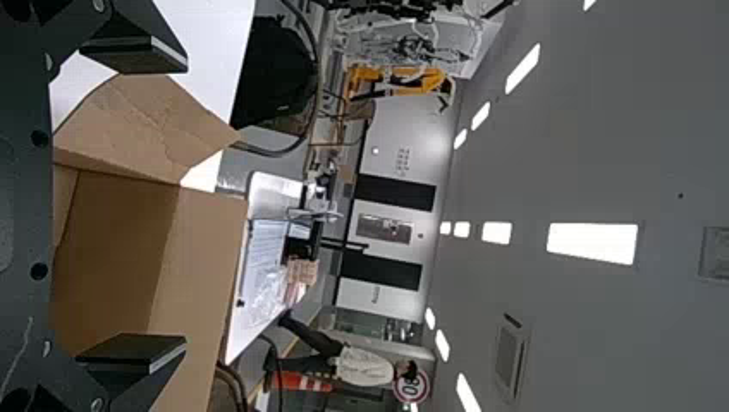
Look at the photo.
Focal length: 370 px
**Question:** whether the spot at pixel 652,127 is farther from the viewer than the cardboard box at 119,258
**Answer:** yes

